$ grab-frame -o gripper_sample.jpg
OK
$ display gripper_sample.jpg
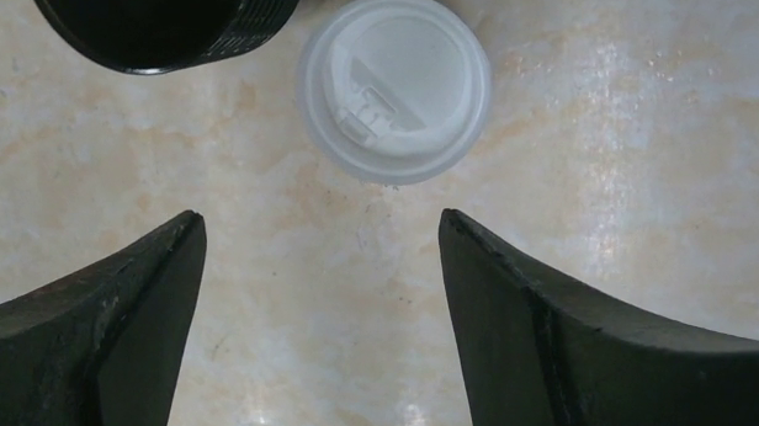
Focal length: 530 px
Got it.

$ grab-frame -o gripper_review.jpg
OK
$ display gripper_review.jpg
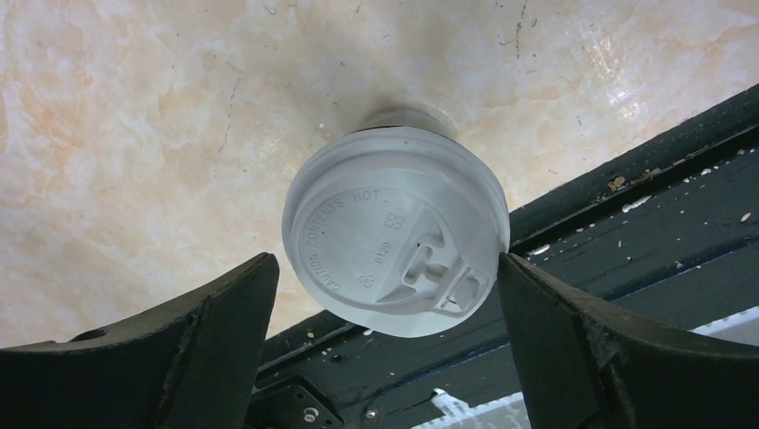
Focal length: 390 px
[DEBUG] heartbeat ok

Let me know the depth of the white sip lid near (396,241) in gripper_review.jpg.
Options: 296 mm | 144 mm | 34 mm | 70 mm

144 mm

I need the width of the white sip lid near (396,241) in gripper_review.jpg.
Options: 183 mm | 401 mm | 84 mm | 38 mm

84 mm

